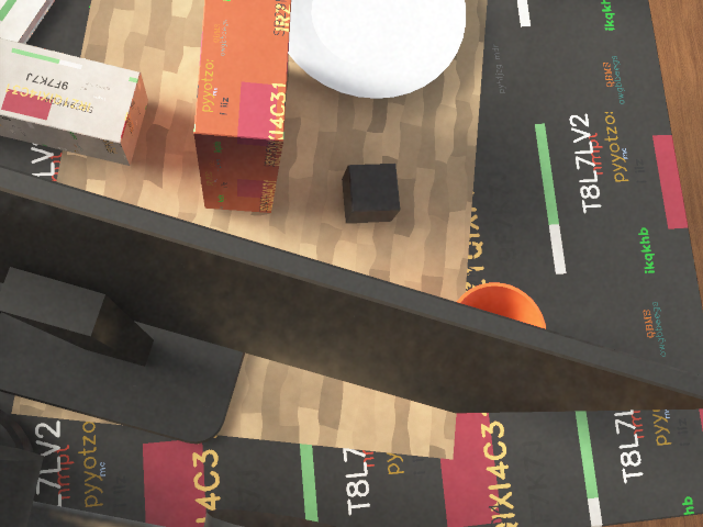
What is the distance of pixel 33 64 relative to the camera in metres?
0.681

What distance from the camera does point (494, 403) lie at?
1.497 feet

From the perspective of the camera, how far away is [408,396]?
57.4cm

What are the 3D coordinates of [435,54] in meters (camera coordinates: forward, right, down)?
(0.794, 0.086, -0.215)

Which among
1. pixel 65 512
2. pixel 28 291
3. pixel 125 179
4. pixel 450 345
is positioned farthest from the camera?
pixel 125 179

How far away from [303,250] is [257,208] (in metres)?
0.061

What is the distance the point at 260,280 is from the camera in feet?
0.897

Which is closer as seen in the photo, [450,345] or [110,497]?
[450,345]

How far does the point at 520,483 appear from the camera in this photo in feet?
2.418

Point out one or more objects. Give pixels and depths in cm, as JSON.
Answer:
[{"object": "box", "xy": [242, 101], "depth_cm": 55.6}, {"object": "block", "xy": [370, 193], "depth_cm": 72.2}, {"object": "monitor", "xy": [263, 313], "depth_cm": 35.3}]

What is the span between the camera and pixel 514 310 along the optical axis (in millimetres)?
689

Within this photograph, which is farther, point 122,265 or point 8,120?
point 8,120

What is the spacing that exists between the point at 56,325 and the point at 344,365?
16.9 centimetres

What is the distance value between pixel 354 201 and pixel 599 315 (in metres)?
0.279

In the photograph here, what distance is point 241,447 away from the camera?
706 millimetres

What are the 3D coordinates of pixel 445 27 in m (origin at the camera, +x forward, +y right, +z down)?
(0.802, 0.098, -0.245)

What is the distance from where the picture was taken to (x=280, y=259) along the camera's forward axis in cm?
25.2

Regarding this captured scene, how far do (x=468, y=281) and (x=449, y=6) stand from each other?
11.40 inches
